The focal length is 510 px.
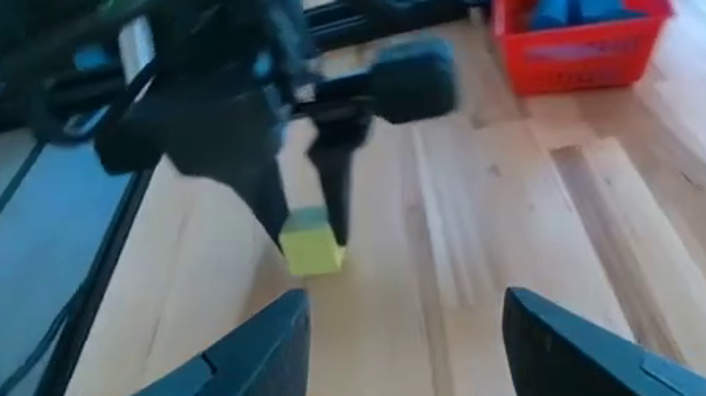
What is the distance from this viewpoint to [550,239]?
0.955 ft

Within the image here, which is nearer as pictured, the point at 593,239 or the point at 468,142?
the point at 593,239

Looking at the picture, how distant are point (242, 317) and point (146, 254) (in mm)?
111

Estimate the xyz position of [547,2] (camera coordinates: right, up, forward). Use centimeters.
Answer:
(16.0, 16.1, 42.5)

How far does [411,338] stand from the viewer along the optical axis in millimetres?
267

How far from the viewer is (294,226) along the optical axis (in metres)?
0.301

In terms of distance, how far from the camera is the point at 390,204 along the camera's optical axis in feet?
1.135

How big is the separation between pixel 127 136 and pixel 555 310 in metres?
0.201

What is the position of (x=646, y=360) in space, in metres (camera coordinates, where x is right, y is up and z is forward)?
(0.042, -0.023, 0.070)

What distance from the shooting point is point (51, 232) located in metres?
1.872

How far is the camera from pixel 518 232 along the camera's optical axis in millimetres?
301

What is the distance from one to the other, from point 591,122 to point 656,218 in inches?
3.82

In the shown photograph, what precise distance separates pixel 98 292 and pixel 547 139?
1.078 feet

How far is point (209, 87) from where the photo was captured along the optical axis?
0.214 meters

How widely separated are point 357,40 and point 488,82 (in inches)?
6.42

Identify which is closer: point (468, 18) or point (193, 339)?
point (193, 339)

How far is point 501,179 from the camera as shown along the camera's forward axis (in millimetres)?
337

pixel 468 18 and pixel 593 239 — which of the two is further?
pixel 468 18

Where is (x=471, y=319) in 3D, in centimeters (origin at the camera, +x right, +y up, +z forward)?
(6.3, -6.4, 26.6)

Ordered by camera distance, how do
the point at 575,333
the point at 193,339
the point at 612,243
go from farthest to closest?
the point at 193,339 > the point at 612,243 > the point at 575,333

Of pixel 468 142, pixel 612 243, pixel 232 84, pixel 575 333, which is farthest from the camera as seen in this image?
pixel 468 142

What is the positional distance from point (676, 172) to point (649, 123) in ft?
0.165

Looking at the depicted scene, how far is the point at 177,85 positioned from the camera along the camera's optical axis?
0.217 metres
